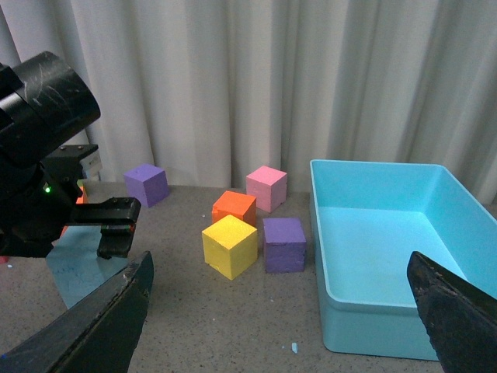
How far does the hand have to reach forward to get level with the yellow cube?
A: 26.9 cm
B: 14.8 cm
A
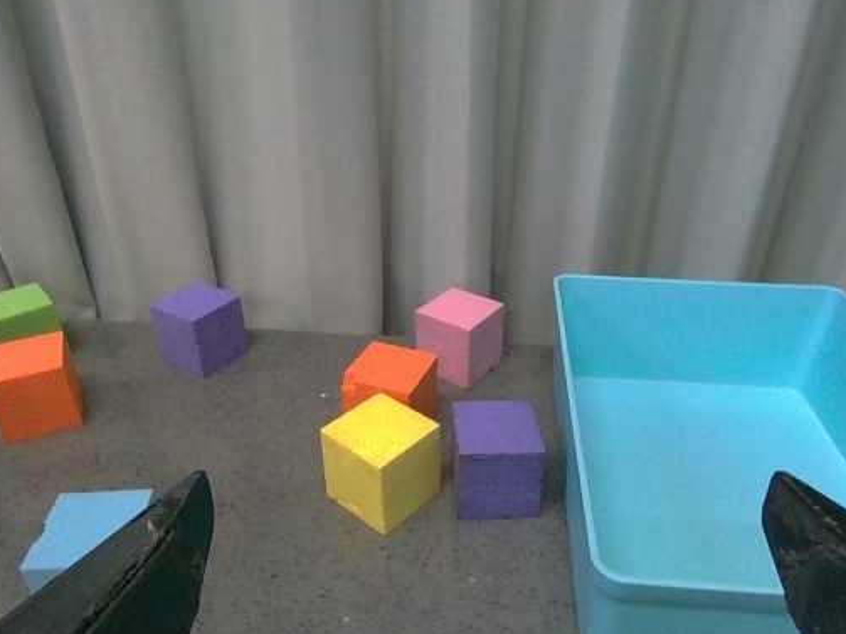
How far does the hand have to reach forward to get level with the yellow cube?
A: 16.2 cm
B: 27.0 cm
B
